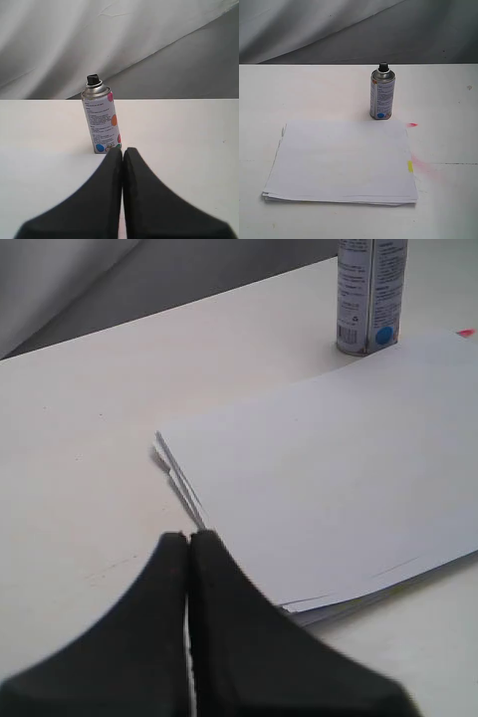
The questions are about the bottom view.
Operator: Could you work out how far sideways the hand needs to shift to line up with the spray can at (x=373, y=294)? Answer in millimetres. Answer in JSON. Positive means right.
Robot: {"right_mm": 175}
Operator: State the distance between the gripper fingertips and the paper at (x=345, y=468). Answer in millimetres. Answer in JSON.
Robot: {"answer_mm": 273}
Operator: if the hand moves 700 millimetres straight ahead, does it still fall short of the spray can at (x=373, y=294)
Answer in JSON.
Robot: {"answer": false}
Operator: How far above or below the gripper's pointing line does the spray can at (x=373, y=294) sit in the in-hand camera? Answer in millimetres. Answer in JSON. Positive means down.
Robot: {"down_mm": -51}
